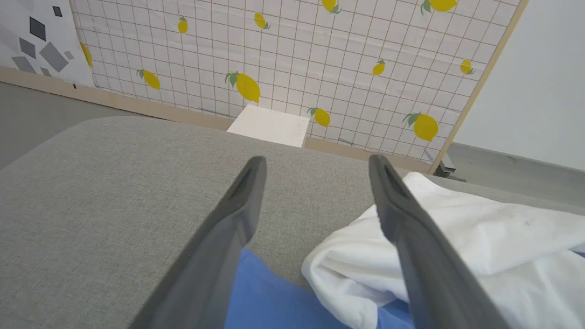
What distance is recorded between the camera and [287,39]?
2.368 feet

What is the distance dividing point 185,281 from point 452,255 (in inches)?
2.56

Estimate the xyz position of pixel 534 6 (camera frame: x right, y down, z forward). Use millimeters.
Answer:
(735, -479, 699)

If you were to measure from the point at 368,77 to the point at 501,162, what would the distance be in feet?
2.562

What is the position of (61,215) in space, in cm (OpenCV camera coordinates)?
(-21.2, 4.7, 24.9)

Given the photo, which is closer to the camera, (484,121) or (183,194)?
(183,194)

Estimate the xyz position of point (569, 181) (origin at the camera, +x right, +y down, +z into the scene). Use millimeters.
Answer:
(1225, 79, 1061)

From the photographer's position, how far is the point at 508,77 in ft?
2.759

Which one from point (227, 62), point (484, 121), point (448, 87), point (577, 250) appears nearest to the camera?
point (577, 250)

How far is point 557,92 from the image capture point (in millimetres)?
836

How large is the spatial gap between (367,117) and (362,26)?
273 mm

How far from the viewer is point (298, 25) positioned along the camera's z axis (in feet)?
2.272

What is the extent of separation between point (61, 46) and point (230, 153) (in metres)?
0.939

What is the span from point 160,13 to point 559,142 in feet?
4.912

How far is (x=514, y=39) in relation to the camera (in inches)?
30.13

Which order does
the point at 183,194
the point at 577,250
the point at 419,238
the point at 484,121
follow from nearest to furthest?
the point at 419,238
the point at 577,250
the point at 183,194
the point at 484,121

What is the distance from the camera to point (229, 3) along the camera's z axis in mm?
689

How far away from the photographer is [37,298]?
0.633 feet

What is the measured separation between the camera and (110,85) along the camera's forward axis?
92.7cm

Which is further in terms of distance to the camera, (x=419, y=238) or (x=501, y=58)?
(x=501, y=58)

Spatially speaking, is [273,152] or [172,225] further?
[273,152]

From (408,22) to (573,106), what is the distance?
2.541 ft

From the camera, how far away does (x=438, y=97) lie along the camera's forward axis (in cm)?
74.3
